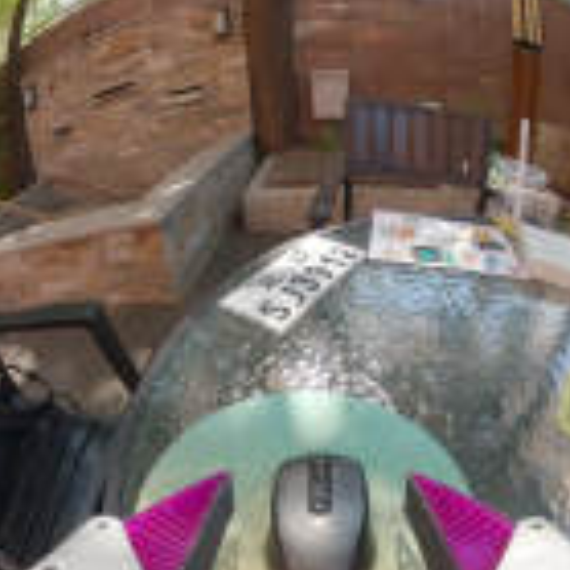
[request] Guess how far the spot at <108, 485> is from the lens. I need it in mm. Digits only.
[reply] 212
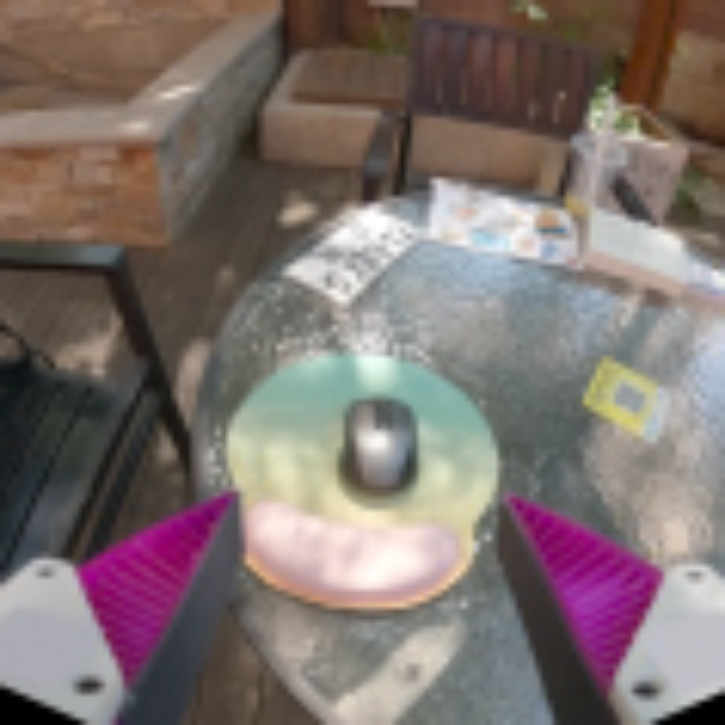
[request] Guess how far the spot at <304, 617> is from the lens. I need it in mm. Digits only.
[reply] 351
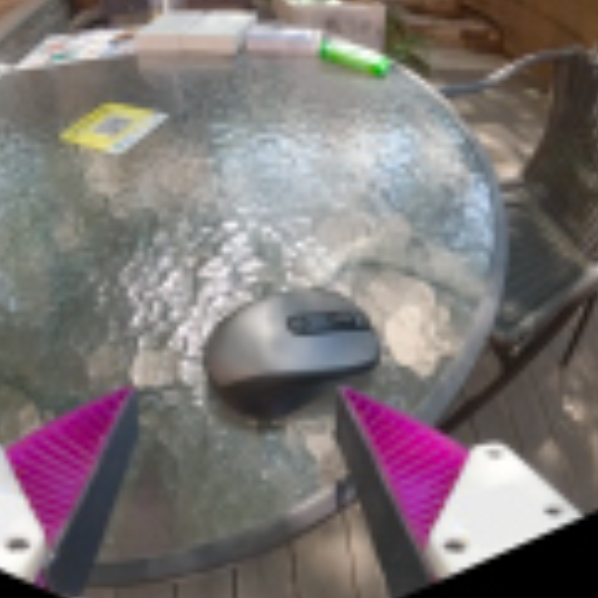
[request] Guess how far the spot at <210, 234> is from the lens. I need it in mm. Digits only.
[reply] 298
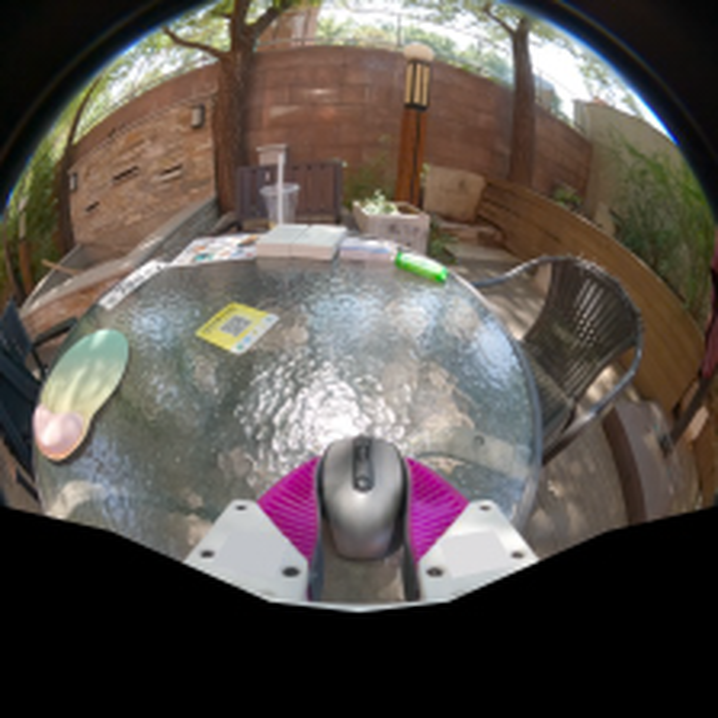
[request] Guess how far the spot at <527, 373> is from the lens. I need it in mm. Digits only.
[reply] 305
